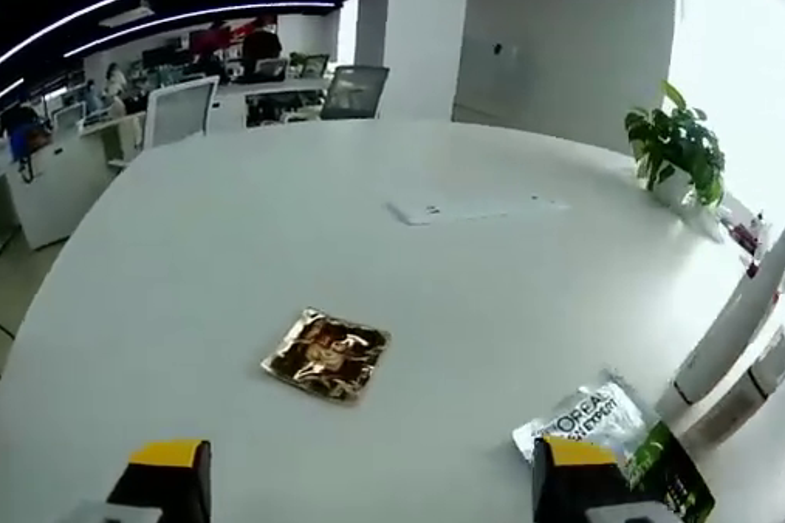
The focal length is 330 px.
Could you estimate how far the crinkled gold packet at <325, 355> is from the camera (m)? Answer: 0.202 metres.
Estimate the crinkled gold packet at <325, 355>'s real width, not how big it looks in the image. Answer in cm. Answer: 6.3 centimetres.
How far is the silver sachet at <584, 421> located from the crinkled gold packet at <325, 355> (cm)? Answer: 17.2 centimetres.
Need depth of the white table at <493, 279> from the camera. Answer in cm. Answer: 27.5 centimetres.
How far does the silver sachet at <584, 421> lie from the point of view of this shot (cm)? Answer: 16.3 centimetres.
